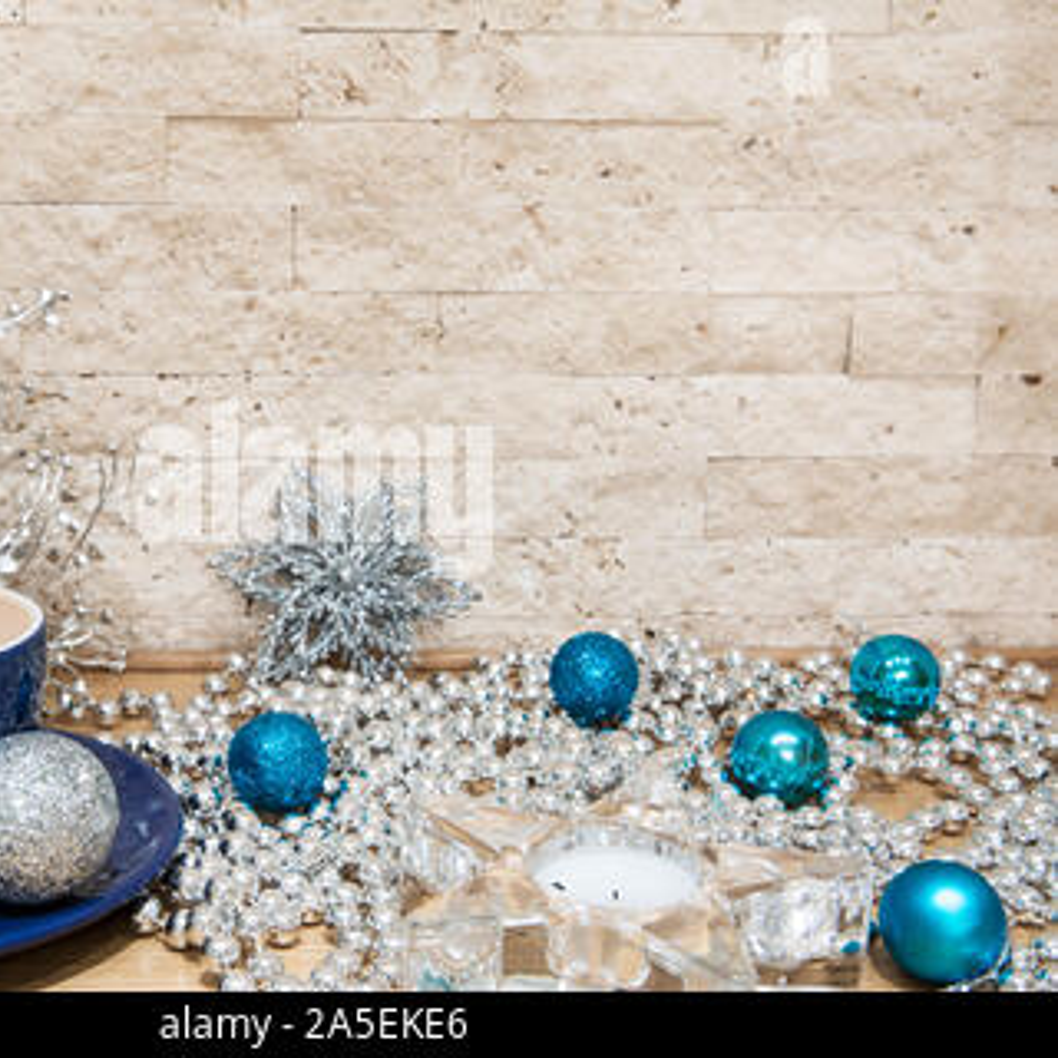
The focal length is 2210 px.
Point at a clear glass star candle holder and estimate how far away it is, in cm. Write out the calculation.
Position in the image: (619, 904)
Endpoints: (414, 887), (867, 924)
Apparent size = √((867 - 414)² + (924 - 887)²) = 455 px
True size ≈ 10.6 cm
Depth = focal length × true size / apparent size = 2210 × 10.6 / 455 = 51.5 cm
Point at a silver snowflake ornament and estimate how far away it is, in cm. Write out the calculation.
Position in the image: (342, 583)
Endpoints: (213, 567), (477, 596)
Apparent size = √((477 - 213)² + (596 - 567)²) = 266 px
True size ≈ 8.6 cm
Depth = focal length × true size / apparent size = 2210 × 8.6 / 266 = 71.5 cm
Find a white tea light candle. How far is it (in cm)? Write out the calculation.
Position in the image: (616, 874)
Endpoints: (533, 864), (699, 881)
Apparent size = √((699 - 533)² + (881 - 864)²) = 167 px
True size ≈ 4.0 cm
Depth = focal length × true size / apparent size = 2210 × 4.0 / 167 = 52.9 cm
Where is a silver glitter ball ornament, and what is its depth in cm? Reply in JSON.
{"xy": [31, 818], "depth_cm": 50.9}
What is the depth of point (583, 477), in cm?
72.6
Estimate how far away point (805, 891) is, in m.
0.516
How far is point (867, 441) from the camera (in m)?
0.728
